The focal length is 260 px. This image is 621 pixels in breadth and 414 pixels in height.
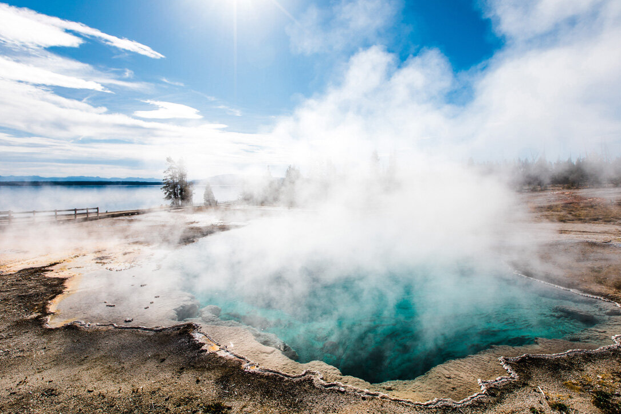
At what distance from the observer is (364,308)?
7275 mm

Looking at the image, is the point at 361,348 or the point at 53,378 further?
the point at 361,348

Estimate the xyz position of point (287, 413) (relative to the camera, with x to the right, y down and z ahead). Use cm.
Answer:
(-29, 269, 343)

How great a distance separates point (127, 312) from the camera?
615cm

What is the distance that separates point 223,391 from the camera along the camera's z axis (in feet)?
12.4

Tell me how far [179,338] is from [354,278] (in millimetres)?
5820

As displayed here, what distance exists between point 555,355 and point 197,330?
22.2 feet

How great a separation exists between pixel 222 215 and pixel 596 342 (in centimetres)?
2538

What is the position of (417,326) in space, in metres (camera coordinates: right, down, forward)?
(2.65, 2.97, 6.44)

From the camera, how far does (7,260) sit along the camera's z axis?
9.84m

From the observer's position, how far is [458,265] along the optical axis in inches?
407

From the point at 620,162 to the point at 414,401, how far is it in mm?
62566

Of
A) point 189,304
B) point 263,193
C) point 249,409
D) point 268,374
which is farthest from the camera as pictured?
point 263,193

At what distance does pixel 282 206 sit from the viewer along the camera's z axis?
32.4m

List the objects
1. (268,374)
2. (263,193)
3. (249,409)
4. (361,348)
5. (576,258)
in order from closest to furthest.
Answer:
(249,409), (268,374), (361,348), (576,258), (263,193)

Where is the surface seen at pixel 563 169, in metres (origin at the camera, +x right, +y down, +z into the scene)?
(38.67, -5.63, 38.75)

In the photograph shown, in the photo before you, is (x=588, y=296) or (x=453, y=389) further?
(x=588, y=296)

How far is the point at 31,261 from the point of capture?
9842 millimetres

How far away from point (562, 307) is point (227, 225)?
18.3 meters

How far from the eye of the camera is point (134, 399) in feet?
11.8

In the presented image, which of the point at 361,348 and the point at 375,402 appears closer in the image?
the point at 375,402

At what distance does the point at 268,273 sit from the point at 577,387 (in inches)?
315

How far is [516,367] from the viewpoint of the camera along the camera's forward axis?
4.34 meters
